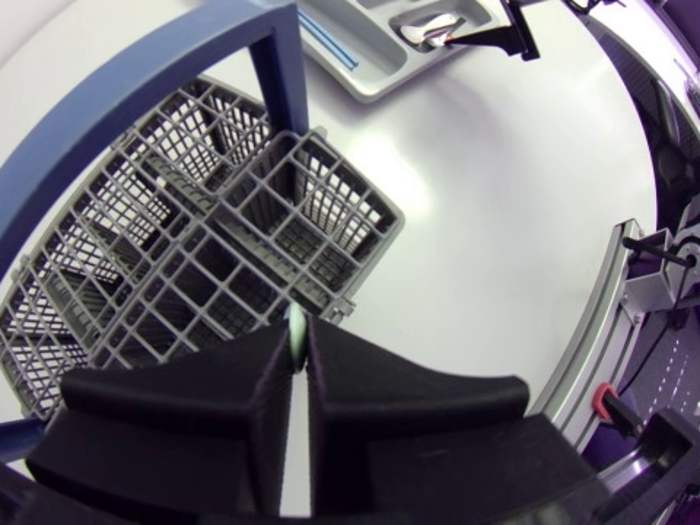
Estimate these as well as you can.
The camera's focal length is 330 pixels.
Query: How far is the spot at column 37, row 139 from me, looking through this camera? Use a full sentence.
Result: The spot at column 37, row 139 is at a depth of 4.2 cm.
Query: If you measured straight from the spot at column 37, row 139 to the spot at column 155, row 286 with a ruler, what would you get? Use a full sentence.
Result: distance from the spot at column 37, row 139 to the spot at column 155, row 286 is roughly 10.2 cm
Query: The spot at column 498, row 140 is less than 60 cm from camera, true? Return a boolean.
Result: true
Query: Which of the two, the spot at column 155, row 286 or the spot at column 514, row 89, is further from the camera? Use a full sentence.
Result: Of the spot at column 155, row 286 and the spot at column 514, row 89, the more distant from the viewpoint is the spot at column 514, row 89.
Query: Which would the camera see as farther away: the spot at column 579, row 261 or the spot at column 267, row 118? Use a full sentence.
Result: Of the spot at column 579, row 261 and the spot at column 267, row 118, the one farther from the camera is the spot at column 579, row 261.
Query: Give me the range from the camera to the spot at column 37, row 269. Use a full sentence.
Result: From the viewpoint of this photo, the spot at column 37, row 269 is 12.1 cm away.
